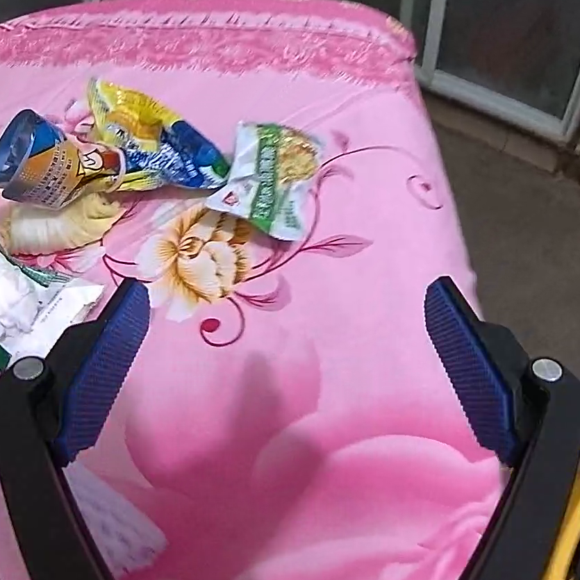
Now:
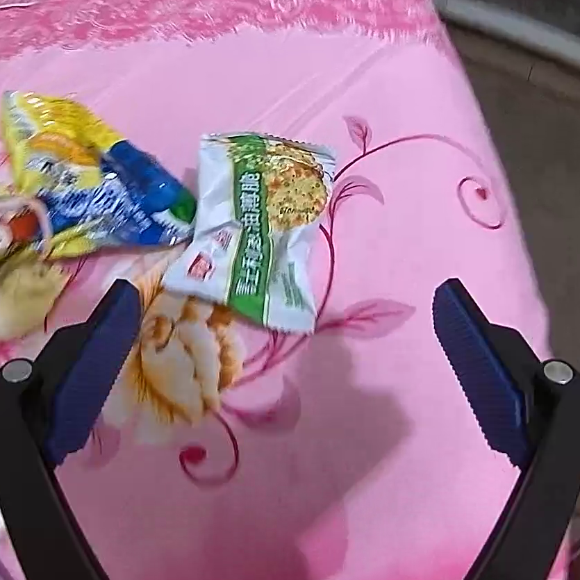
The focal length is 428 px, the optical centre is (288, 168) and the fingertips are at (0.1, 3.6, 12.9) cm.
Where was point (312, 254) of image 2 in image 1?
[305, 203]
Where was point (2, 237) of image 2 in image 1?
[96, 161]
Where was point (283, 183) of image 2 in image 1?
[289, 156]
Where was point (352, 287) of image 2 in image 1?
[330, 226]
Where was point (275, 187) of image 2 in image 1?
[284, 158]
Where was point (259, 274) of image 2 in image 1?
[269, 210]
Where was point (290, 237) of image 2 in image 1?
[291, 187]
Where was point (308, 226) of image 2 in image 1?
[303, 183]
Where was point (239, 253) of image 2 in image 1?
[256, 197]
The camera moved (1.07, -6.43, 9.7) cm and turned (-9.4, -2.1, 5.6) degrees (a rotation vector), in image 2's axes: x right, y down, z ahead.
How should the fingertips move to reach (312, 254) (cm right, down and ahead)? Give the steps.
Match in image 1: (305, 203)
Lens distortion: small
Corrected for the turn = (305, 203) rotated by (9.4, 2.1, -5.6) degrees = (321, 130)
Parallax in y = 130 - 254 = -124 px
Pixels from centre = 130 - 168 = -38 px
Depth = (focal length × move down - pixels from centre × move ahead) / parallax = (428 × (-6.43) - (-38) × 9.7) / (-124) = (-2752.04 - (-368.6)) / (-124) = -2383.44 / (-124) = 19.2 cm
Right of the camera = (x - centre x) × depth / focal length = (312 - 288) × 19.2 / 428 = 1.1 cm
Down from the camera = (y - centre y) × depth / focal length = (254 - 168) × 19.2 / 428 = 3.9 cm
From the fingertips = (right, down, depth) - fingertips = (1.1, 3.9, 19.2) - (0.1, 3.6, 12.9) = (1.0, 0.3, 6.3) cm
If I closed now, would that point be between the fingertips? no
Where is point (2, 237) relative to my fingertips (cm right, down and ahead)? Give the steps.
Match in image 1: (96, 161)
Lens distortion: too large to triangulate
Depth ≈ 15.5 cm
Right of the camera ≈ -12.5 cm
Down from the camera ≈ 3.1 cm
From the fingertips = (right, down, depth) - fingertips = (-12.5, 3.1, 15.5) - (0.1, 3.6, 12.9) = (-12.6, -0.5, 2.6) cm
If I closed now, would that point be between the fingertips? no
